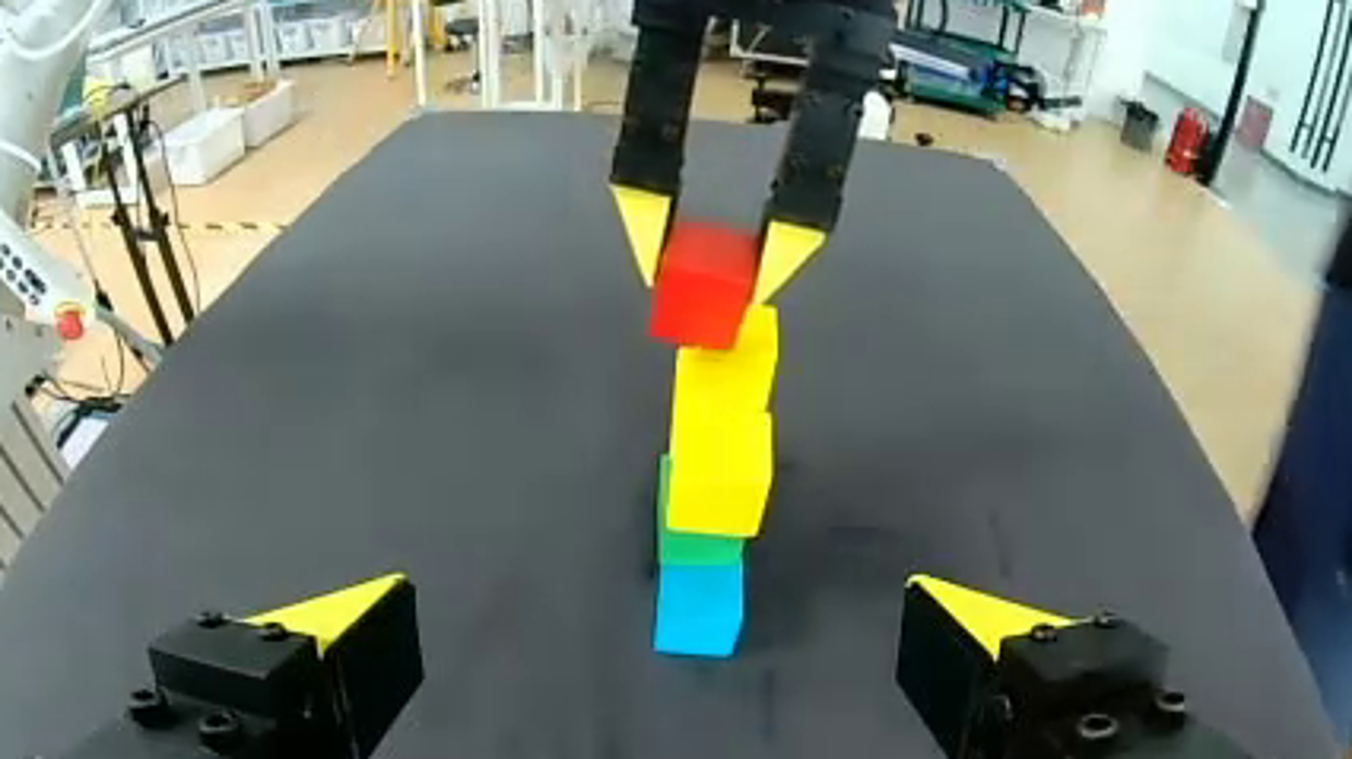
width of the yellow cube @ (722, 452)? Tell me briefly. The true width of the yellow cube @ (722, 452) is 3.1 cm.
How much is the width of the red cube @ (709, 261)? Tell me briefly. The true width of the red cube @ (709, 261) is 3.1 cm.
How far apart, point to point, are the red cube @ (709, 261) and the yellow cube @ (722, 452)? Answer in a sentence. The direct distance between the red cube @ (709, 261) and the yellow cube @ (722, 452) works out to 6.5 cm.
